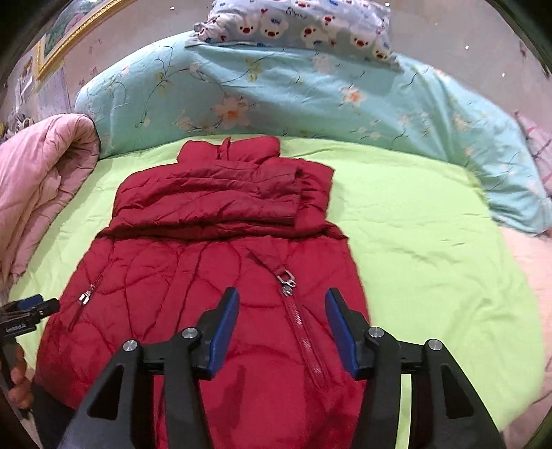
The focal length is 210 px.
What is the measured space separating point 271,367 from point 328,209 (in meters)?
0.295

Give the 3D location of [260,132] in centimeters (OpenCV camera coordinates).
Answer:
(-5.1, -28.6, 53.8)

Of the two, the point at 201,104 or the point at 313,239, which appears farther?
the point at 201,104

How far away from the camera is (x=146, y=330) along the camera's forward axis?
8.23 inches

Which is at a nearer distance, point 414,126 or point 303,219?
point 303,219

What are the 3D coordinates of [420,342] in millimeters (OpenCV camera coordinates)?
(176, 133, 198)

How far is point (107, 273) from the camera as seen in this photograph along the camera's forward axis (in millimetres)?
266

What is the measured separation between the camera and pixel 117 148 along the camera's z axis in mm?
548

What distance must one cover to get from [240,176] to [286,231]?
0.132 meters

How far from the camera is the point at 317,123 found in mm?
500

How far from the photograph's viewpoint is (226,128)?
1.738 feet

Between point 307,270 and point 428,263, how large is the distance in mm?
209

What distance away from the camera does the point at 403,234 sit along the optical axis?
1.094 feet

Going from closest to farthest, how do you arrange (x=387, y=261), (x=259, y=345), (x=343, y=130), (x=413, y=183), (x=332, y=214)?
(x=259, y=345) < (x=387, y=261) < (x=332, y=214) < (x=413, y=183) < (x=343, y=130)

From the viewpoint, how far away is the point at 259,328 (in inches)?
8.18

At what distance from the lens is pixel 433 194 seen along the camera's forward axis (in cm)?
41.4

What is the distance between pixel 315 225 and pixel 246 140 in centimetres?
30.0

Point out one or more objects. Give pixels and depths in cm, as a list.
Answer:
- teal floral duvet [293, 90]: 44.7 cm
- sheet [431, 235]: 32.8 cm
